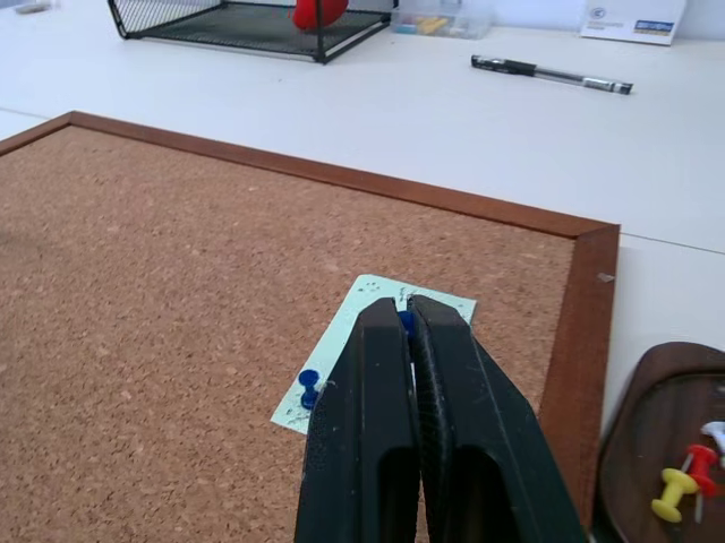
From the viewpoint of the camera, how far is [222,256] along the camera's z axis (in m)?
0.208

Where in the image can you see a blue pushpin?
(307,388)

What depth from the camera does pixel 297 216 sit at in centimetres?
23.1

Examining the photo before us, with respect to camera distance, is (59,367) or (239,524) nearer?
(239,524)

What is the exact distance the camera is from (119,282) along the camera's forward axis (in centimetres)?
19.7

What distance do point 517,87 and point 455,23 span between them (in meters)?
0.186

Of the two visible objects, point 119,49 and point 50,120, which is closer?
point 50,120

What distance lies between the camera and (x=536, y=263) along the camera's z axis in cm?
19.7

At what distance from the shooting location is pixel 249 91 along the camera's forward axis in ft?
1.320

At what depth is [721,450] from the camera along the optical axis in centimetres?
13.1

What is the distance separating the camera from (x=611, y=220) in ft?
0.771

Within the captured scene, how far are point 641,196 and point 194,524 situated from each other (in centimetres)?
26.9

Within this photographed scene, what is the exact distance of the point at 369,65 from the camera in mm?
446

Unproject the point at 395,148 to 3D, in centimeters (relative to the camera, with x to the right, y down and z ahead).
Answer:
(2.7, -8.4, 30.6)

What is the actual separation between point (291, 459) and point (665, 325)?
0.156 m

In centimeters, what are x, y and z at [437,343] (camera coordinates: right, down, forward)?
(1.4, 1.2, 7.5)

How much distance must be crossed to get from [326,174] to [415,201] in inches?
2.23

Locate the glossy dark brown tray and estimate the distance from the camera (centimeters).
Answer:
(656,419), 14.0 centimeters

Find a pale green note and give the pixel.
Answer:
[349,321]

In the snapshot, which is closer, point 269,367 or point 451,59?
point 269,367
